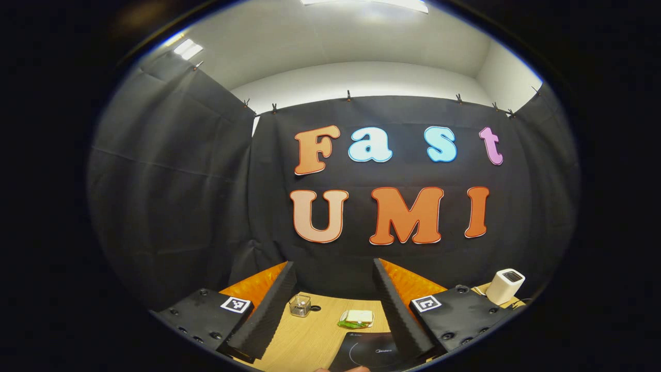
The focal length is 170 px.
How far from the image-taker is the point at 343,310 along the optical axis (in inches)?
20.54

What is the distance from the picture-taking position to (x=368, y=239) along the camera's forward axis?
2.199 feet

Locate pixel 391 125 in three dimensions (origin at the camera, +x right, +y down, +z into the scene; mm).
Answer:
(303, -347, 721)

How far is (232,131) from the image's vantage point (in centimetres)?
78.9

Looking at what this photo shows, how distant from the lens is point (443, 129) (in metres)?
0.63

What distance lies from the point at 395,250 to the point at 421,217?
0.644 feet

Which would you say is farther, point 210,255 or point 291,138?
point 291,138

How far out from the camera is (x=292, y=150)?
85.3 centimetres

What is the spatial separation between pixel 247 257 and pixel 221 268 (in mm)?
191

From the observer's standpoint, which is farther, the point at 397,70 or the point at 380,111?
the point at 397,70

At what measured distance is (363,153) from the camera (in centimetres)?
73.7

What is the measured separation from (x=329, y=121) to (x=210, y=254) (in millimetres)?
964

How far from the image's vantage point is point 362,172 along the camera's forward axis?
723 millimetres

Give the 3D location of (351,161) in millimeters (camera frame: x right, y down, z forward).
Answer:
(102, -133, 745)

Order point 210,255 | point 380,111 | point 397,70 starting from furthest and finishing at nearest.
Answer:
1. point 397,70
2. point 380,111
3. point 210,255

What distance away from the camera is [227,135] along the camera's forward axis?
75.6cm

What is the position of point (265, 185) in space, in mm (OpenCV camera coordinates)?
(-351, -10, 857)

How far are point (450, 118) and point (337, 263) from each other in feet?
3.35

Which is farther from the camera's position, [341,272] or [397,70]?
[397,70]

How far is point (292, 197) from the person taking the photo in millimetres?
802

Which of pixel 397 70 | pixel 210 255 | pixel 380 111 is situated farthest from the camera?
pixel 397 70

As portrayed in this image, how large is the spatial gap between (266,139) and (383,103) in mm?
722

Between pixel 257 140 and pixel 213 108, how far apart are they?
38.2 centimetres
